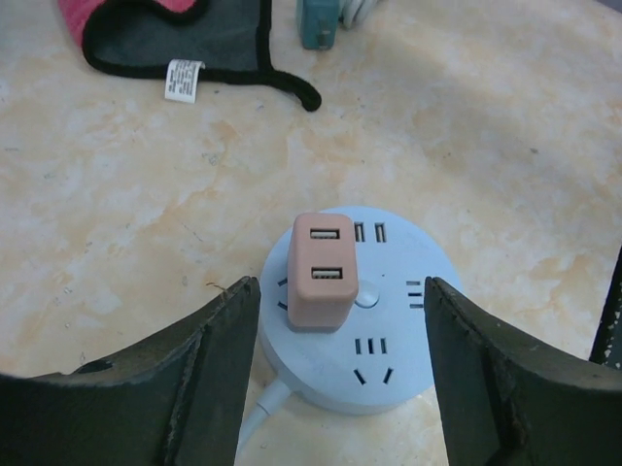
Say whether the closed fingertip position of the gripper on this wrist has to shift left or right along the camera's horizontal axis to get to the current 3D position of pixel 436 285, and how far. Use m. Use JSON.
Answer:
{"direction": "right", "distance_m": 0.029}

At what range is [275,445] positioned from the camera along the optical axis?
0.661 feet

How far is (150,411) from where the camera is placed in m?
0.067

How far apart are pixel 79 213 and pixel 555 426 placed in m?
0.260

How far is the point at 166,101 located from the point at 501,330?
10.90 inches

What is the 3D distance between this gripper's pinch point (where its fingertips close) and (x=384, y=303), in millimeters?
70

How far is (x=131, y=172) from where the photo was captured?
10.56 inches

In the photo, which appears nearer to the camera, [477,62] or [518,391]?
[518,391]

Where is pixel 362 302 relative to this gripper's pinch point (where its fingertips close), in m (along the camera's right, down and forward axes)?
(0.015, 0.016, 0.061)

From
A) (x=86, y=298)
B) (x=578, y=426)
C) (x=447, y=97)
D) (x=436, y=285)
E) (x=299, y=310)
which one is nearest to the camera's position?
(x=578, y=426)

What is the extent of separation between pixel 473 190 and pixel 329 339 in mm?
164

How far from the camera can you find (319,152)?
0.965ft

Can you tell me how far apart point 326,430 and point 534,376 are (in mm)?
163

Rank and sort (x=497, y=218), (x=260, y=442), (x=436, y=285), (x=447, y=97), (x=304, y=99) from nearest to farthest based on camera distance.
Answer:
(x=436, y=285) < (x=260, y=442) < (x=497, y=218) < (x=304, y=99) < (x=447, y=97)

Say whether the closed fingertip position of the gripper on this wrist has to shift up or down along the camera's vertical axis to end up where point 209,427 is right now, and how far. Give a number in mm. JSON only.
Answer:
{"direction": "down", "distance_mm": 24}

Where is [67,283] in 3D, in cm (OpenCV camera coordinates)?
(-12.8, 2.7, 22.9)

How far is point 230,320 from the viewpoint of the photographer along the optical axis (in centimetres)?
11.2

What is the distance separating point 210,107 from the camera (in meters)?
0.303

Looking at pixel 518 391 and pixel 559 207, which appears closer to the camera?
pixel 518 391

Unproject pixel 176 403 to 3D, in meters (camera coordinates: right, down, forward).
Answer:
(-0.024, 0.031, 0.077)

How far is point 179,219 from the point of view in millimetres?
255

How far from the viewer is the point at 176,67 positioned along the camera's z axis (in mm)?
299

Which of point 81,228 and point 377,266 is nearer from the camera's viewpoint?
point 377,266

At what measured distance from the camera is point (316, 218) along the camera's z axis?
179mm

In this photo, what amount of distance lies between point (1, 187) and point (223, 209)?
0.125m

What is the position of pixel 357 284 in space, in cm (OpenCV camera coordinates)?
(1.9, 2.1, 16.6)
